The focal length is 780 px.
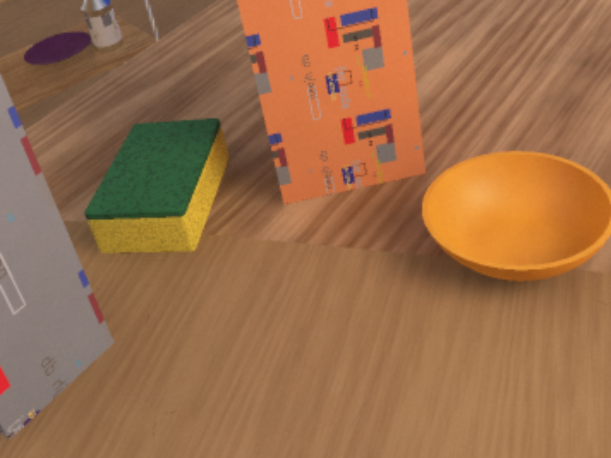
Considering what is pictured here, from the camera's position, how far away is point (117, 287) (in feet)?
1.547

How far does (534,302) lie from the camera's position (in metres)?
0.413

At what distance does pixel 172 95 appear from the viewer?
0.647 metres

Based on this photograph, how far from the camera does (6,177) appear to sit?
0.346 meters

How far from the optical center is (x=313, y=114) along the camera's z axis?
468 mm

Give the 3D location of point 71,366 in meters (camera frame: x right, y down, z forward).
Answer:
(-0.123, 0.072, 0.415)

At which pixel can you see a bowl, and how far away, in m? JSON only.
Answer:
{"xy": [519, 215], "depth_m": 0.458}

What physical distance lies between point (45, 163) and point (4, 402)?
0.837 ft

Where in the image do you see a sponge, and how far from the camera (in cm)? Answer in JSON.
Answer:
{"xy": [160, 187], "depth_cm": 48.3}

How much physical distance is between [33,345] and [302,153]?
19.4 cm

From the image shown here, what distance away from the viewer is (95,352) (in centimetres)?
42.7

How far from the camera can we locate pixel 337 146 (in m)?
0.486

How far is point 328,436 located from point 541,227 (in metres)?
0.171

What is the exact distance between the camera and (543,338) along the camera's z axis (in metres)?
0.395

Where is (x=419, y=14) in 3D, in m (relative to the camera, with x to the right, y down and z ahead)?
(0.102, -0.190, 0.685)
